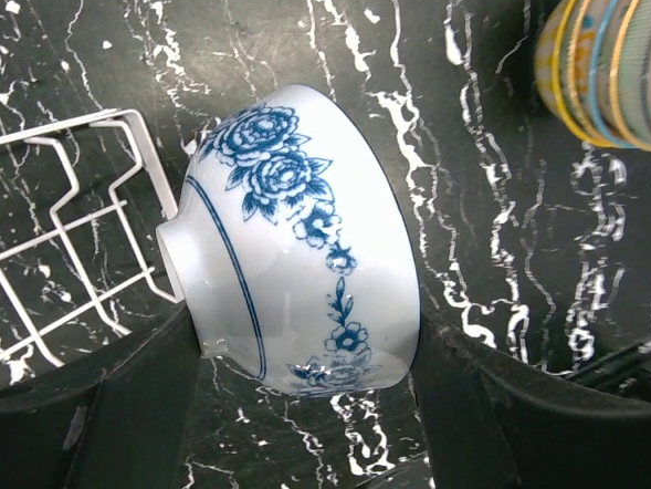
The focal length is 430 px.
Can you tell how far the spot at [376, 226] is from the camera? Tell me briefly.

It's about 4.4 inches away.

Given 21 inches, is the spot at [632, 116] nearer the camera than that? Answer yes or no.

Yes.

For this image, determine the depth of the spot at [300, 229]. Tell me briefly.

4.4 inches.

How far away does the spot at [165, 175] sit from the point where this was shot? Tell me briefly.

Depth: 10.8 inches.

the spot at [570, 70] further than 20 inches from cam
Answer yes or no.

No.

